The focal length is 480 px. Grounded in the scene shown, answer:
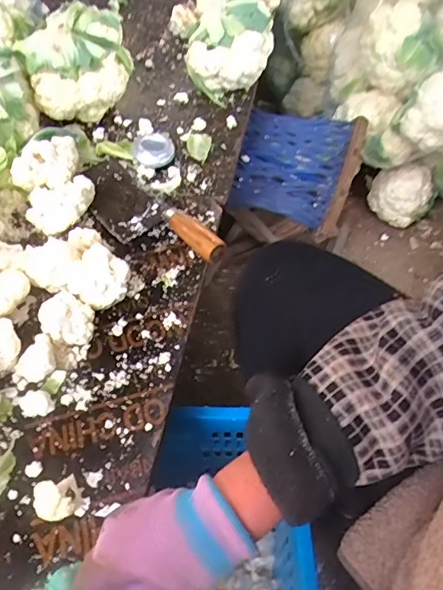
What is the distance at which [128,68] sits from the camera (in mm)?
839

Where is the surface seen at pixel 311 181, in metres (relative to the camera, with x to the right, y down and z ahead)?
(0.166, -0.211, 0.897)

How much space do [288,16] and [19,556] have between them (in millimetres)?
1615

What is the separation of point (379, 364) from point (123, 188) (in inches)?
19.85

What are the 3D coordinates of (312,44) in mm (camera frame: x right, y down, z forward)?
(289, -793, 1547)

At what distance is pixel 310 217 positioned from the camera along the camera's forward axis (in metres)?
0.84

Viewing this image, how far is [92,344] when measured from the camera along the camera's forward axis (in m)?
0.56

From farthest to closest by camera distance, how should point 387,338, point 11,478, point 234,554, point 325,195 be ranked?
point 325,195, point 11,478, point 387,338, point 234,554

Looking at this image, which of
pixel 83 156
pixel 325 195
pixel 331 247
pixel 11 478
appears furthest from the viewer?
pixel 331 247

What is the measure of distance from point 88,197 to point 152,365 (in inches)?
11.17

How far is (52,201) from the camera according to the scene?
0.66 meters

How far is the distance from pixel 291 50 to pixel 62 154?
105.2 centimetres

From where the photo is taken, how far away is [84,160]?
2.558 feet

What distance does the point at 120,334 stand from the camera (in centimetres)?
56.4

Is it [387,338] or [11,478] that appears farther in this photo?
[11,478]

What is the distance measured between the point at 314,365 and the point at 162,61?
897 millimetres

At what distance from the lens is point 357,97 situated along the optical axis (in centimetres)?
114.0

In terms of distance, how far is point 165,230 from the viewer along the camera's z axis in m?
0.67

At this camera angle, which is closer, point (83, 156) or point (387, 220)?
point (83, 156)

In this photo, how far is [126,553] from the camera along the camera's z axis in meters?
0.30

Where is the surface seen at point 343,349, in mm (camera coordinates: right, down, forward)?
(95, 43, 376)

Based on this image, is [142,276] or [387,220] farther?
[387,220]

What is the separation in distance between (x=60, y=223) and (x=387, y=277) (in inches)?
31.22
